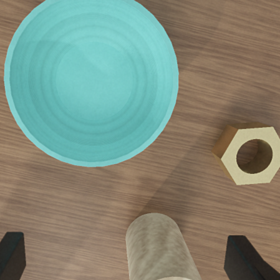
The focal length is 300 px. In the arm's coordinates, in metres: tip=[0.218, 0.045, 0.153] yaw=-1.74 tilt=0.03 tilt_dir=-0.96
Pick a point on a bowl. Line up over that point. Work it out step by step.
Bowl: at (91, 80)
Where the gripper would land: (117, 163)
Error right in the picture ~ -0.018 m
Error up in the picture ~ 0.060 m
Picture right, in the arm's axes = (cos(yaw), sin(yaw)) = (cos(-1.74), sin(-1.74)) = (-0.168, -0.986)
Picture up, in the arm's axes = (-sin(yaw), cos(yaw)) = (0.986, -0.168)
Move = error right * picture right + error up * picture up = -0.018 * (-0.168, -0.986) + 0.060 * (0.986, -0.168) = (0.062, 0.008) m
New position = tip + move = (0.218, 0.045) + (0.062, 0.008) = (0.280, 0.053) m
Length of the move = sqrt(0.062**2 + 0.008**2) = 0.063 m
Lined up already (within 0.02 m)? 0.063 >= 0.02, so no
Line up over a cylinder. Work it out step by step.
Cylinder: at (161, 261)
Where the gripper would land: (117, 163)
Error right in the picture ~ 0.024 m
Error up in the picture ~ -0.040 m
Picture right, in the arm's axes = (cos(yaw), sin(yaw)) = (cos(-1.74), sin(-1.74)) = (-0.168, -0.986)
Picture up, in the arm's axes = (-sin(yaw), cos(yaw)) = (0.986, -0.168)
Move = error right * picture right + error up * picture up = 0.024 * (-0.168, -0.986) + (-0.040) * (0.986, -0.168) = (-0.043, -0.017) m
New position = tip + move = (0.218, 0.045) + (-0.043, -0.017) = (0.175, 0.028) m
Length of the move = sqrt((-0.043)**2 + (-0.017)**2) = 0.046 m
Lined up already (within 0.02 m)? 0.046 >= 0.02, so no
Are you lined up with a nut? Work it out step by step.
Nut: at (262, 158)
Where the gripper would land: (117, 163)
Error right in the picture ~ 0.101 m
Error up in the picture ~ 0.007 m
Picture right, in the arm's axes = (cos(yaw), sin(yaw)) = (cos(-1.74), sin(-1.74)) = (-0.168, -0.986)
Picture up, in the arm's axes = (-sin(yaw), cos(yaw)) = (0.986, -0.168)
Move = error right * picture right + error up * picture up = 0.101 * (-0.168, -0.986) + 0.007 * (0.986, -0.168) = (-0.010, -0.101) m
New position = tip + move = (0.218, 0.045) + (-0.010, -0.101) = (0.208, -0.056) m
Length of the move = sqrt((-0.010)**2 + (-0.101)**2) = 0.101 m
Lined up (within 0.02 m)? 0.101 >= 0.02, so no
